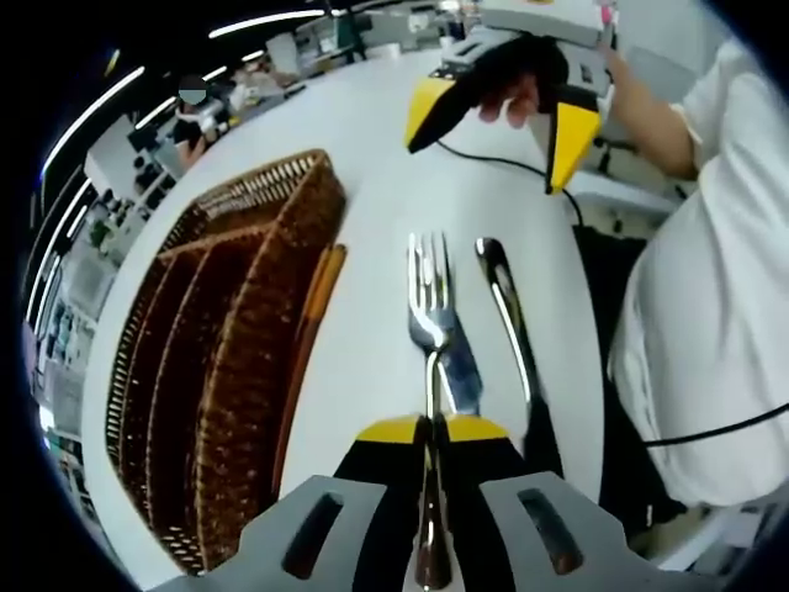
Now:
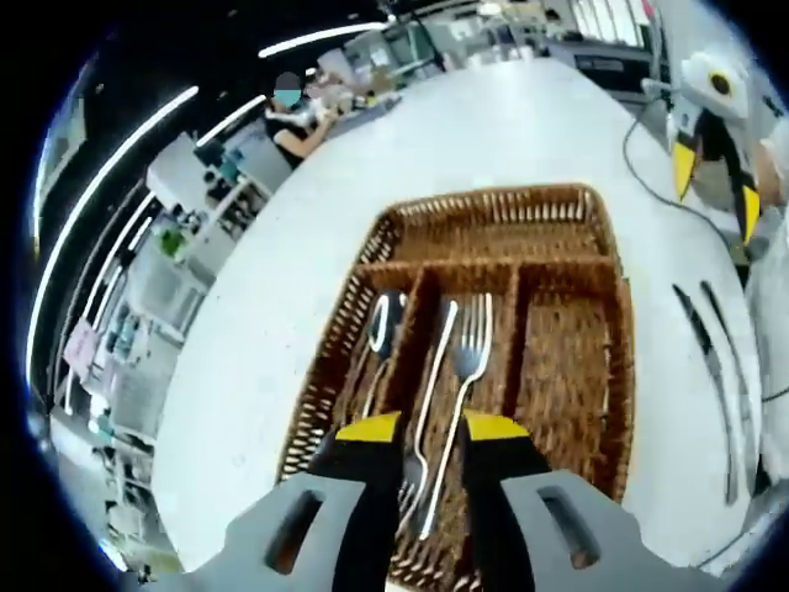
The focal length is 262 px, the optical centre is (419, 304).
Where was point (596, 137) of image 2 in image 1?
hidden
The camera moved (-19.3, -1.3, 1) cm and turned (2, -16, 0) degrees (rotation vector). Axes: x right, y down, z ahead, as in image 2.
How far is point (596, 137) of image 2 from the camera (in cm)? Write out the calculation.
Match in image 1: hidden, so can't triangulate
Depth by eye ≈ 30.4 cm
